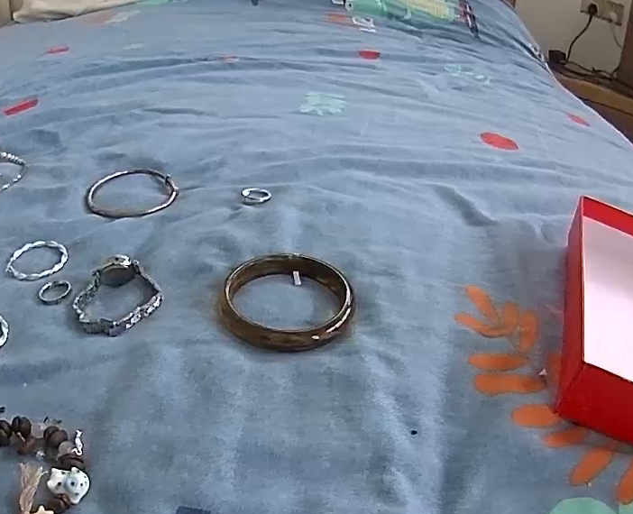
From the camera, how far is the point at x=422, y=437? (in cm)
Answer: 23.9 cm
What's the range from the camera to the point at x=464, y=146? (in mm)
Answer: 561 mm
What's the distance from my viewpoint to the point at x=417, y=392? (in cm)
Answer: 25.9 cm
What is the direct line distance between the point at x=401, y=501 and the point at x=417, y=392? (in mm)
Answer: 61 mm
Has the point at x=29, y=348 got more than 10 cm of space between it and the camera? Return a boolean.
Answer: true
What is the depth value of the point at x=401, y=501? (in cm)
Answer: 21.1 cm
